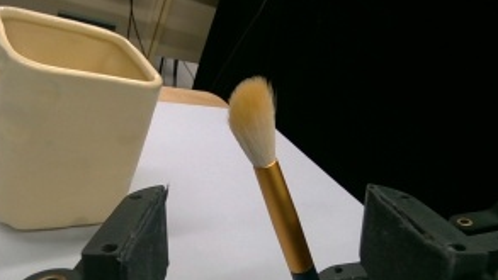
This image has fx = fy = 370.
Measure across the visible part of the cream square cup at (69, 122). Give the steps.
Actual size ≈ 12.8 cm
Edge pixels: (63, 226), (76, 22)
Size in the image = sqrt((76 - 63)^2 + (226 - 22)^2) = 204 px
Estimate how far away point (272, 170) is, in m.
0.091
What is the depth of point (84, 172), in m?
0.211
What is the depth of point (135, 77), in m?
0.232
